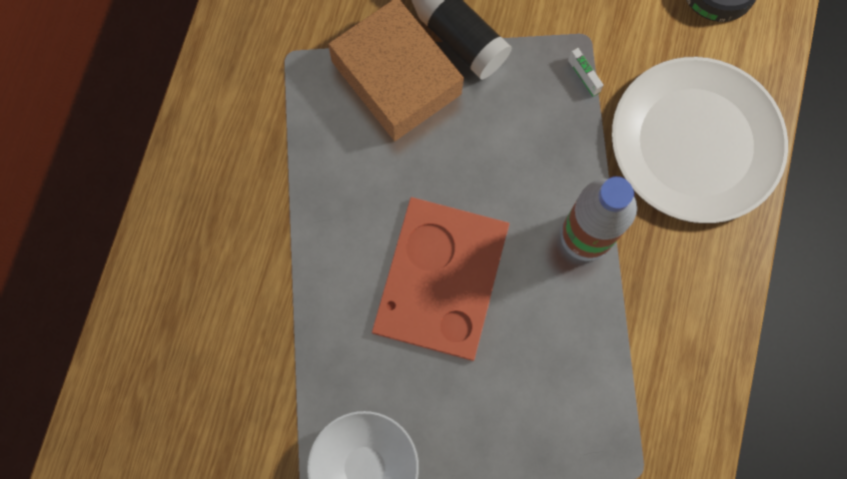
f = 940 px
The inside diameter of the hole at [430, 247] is 0.052 meters.
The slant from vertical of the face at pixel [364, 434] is 53 deg.
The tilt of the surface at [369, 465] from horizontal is 0 deg.
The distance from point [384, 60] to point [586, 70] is 0.224 meters.
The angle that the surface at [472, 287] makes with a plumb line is 90 deg.
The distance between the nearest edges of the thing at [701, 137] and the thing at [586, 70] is 0.024 meters.
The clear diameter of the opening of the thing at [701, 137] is 0.185 meters.
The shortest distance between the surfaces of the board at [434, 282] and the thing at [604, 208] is 0.056 meters.
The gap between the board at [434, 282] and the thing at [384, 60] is 0.069 meters.
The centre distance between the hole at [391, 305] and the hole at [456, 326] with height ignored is 0.071 meters.
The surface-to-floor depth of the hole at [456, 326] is 0.005 meters.
